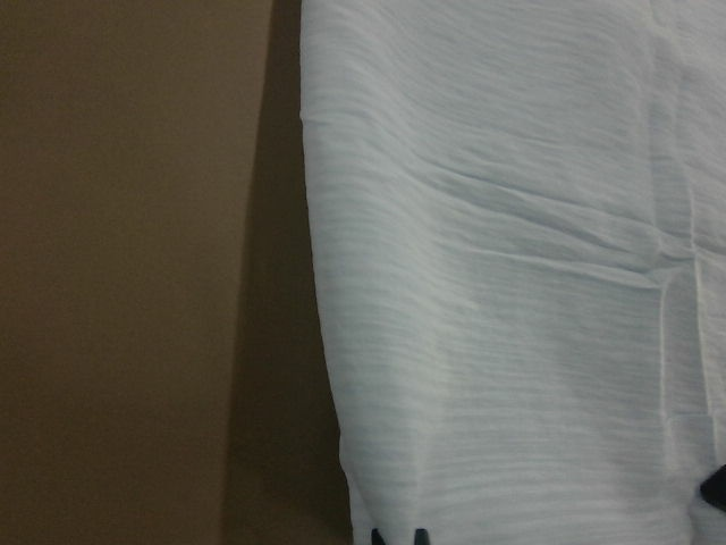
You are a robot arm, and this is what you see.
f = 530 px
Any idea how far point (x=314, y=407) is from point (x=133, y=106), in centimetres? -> 12
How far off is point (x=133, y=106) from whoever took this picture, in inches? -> 7
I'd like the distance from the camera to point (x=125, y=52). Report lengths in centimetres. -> 18
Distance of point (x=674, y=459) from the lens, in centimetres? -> 24
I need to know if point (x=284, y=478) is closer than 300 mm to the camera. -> Yes.
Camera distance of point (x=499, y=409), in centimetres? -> 21
